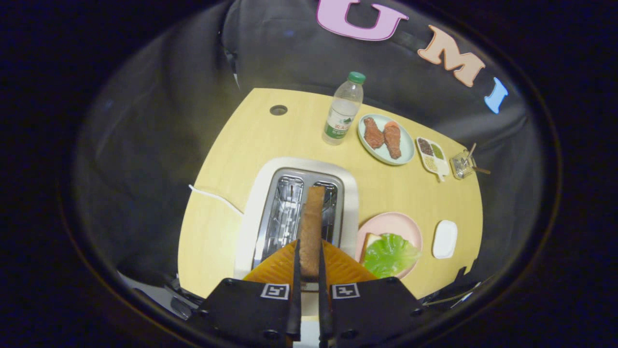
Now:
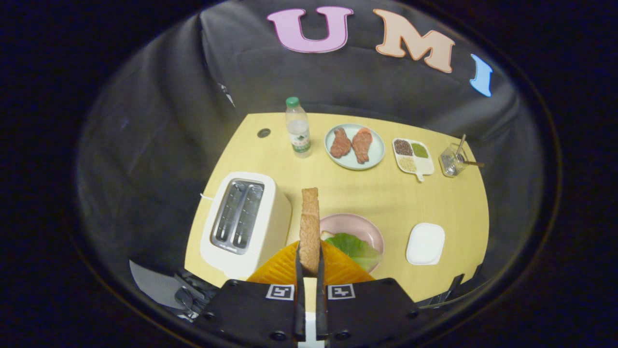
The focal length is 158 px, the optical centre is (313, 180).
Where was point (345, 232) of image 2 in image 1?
[388, 232]
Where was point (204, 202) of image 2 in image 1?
[196, 196]
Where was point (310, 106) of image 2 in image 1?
[329, 89]
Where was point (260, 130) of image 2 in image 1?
[274, 106]
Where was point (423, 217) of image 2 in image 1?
[442, 215]
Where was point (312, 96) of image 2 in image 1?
[333, 80]
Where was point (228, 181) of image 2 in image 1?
[272, 169]
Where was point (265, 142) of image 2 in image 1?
[283, 121]
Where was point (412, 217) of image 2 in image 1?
[435, 214]
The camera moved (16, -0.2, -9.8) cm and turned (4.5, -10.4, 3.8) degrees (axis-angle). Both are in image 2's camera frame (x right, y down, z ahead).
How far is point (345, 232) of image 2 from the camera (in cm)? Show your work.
In image 1: (388, 232)
Lens distortion: too large to triangulate
Estimated depth ≈ 37.3 cm
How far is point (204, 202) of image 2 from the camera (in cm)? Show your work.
In image 1: (196, 196)
Lens distortion: too large to triangulate
Estimated depth ≈ 45.9 cm
